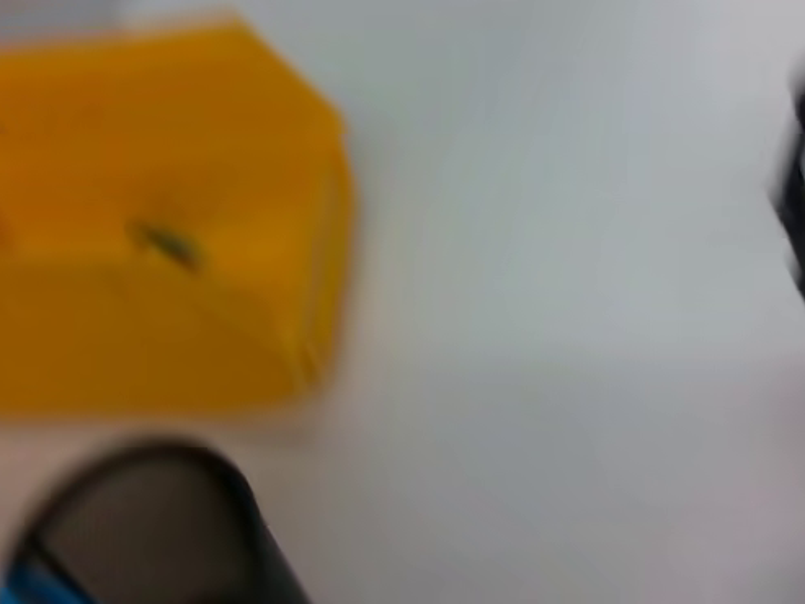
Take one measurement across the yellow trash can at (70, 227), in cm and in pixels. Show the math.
Physical span ≈ 17.3 cm
Opposite edges: (48, 45), (93, 415)
Span in the image = √((93 − 48)² + (415 − 45)²) = 373 px
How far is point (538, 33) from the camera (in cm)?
55.2
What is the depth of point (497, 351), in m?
0.421
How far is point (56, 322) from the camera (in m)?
0.414
